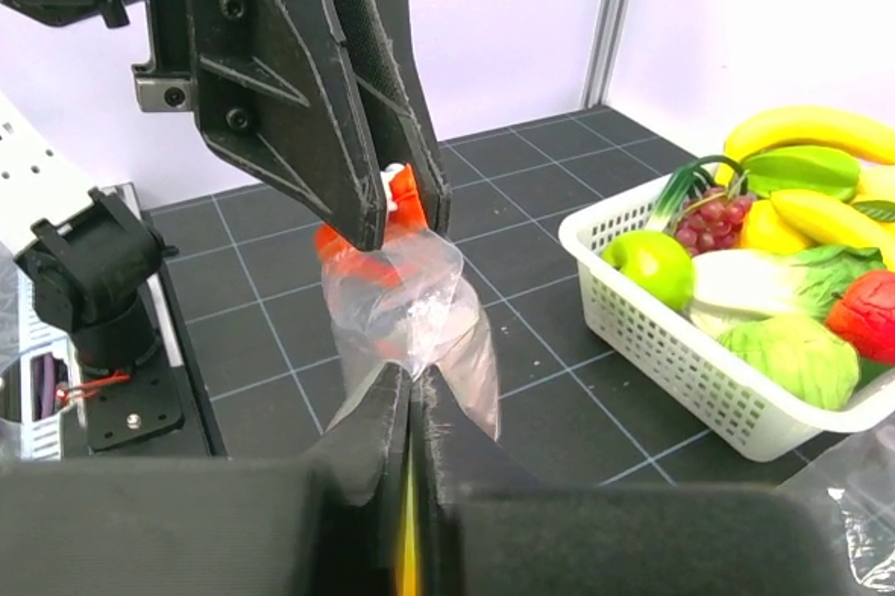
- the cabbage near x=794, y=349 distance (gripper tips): 0.364 m
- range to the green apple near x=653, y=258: 0.476 m
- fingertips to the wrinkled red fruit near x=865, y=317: 0.416 m
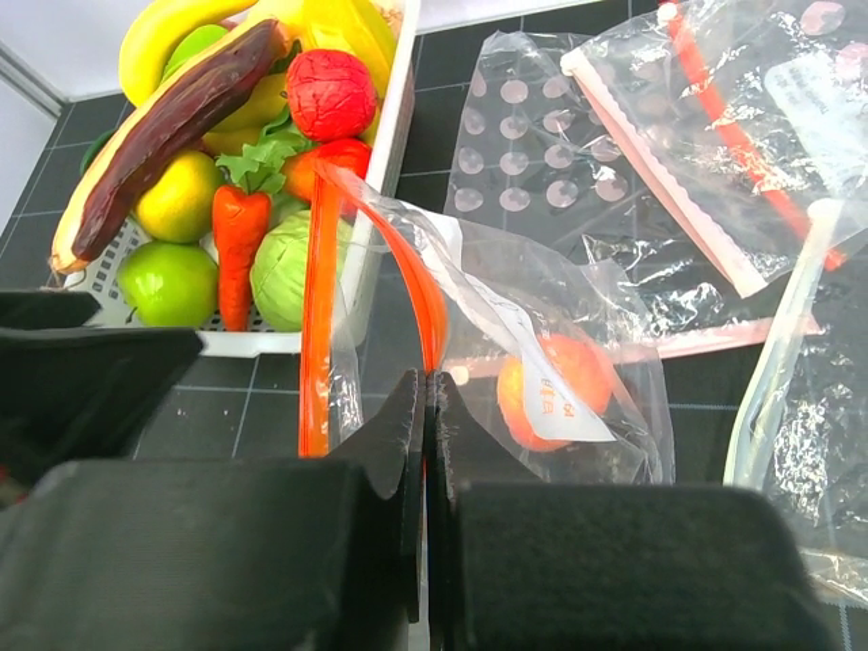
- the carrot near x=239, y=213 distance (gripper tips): 0.288 m
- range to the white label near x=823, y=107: 0.365 m
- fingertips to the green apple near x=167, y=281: 0.335 m
